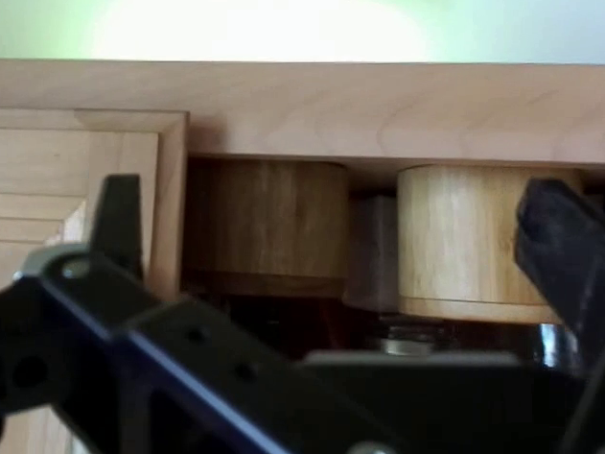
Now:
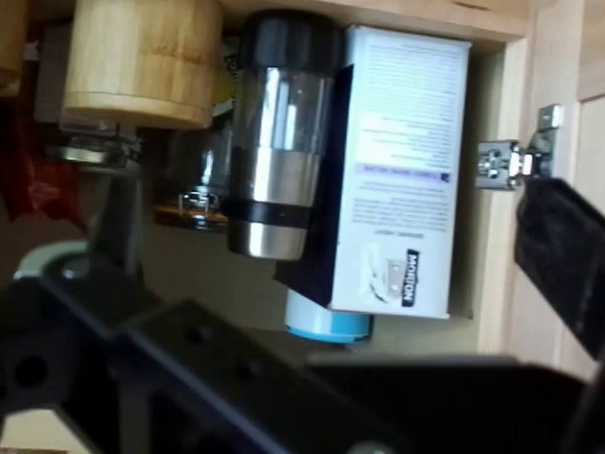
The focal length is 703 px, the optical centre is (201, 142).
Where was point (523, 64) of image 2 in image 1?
out of view
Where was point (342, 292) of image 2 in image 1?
out of view
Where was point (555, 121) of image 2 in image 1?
out of view
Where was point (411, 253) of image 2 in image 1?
out of view
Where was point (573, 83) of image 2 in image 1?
out of view
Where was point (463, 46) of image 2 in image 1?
out of view
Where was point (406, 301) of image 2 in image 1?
out of view
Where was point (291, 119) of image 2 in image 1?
out of view
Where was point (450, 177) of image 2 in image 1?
out of view
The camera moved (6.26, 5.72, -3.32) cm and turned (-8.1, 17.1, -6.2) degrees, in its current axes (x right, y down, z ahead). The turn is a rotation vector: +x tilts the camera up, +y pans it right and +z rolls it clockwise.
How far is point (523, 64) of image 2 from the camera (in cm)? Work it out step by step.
In image 1: out of view, so can't triangulate
Depth ≈ 39.5 cm
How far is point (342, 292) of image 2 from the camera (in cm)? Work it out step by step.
In image 1: out of view, so can't triangulate
Depth ≈ 39.6 cm
